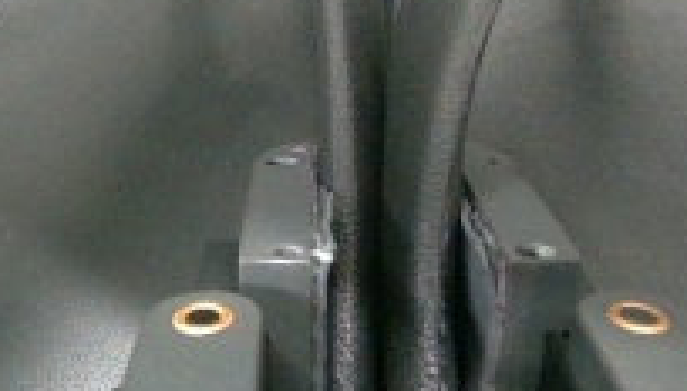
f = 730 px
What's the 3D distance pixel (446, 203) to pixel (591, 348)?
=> Approximately 0.025 meters
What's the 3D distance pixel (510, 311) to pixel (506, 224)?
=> Approximately 0.010 meters
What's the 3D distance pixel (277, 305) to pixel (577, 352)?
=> Approximately 0.029 meters
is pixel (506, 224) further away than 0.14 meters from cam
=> No
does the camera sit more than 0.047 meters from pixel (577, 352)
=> Yes
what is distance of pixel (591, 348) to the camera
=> Approximately 0.068 meters
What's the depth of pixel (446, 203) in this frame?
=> Approximately 0.087 meters
